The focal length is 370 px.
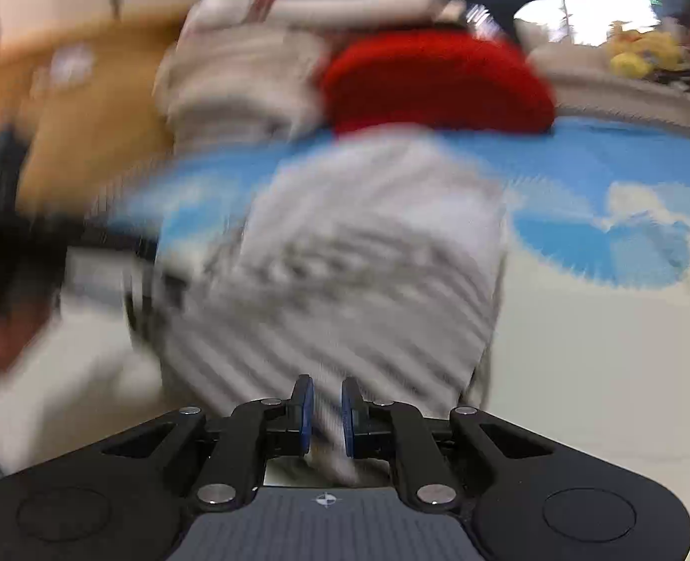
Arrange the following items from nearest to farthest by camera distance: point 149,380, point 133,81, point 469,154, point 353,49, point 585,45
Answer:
point 149,380, point 469,154, point 353,49, point 133,81, point 585,45

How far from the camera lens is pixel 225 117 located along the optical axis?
1019 millimetres

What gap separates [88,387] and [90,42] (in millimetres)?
1147

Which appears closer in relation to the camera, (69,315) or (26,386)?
(26,386)

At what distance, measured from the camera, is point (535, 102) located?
28.68 inches

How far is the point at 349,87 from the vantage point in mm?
854

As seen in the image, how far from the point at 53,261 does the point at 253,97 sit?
882 mm

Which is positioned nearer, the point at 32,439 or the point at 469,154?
the point at 32,439

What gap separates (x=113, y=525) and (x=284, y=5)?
123.1cm

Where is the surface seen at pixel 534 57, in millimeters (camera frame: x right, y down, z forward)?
(707, -830, 1072)

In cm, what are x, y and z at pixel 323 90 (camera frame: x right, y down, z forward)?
(-5.5, -53.4, 94.9)

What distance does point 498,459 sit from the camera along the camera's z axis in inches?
2.53

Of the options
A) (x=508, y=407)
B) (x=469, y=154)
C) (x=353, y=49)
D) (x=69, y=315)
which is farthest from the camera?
(x=353, y=49)

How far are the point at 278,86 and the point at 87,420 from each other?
97.0 centimetres

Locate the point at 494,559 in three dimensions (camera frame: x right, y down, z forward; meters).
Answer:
(0.022, 0.039, 0.039)

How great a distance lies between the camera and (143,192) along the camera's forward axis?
0.948 metres

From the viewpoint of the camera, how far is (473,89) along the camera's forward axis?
2.482 ft

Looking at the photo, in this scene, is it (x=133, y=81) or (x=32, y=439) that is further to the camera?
(x=133, y=81)

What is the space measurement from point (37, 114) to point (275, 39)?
733mm

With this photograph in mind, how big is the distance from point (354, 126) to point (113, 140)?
0.775 meters

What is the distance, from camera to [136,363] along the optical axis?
335 mm

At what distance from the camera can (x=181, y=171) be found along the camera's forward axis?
103.5 centimetres

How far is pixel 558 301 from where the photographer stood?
31.3 centimetres
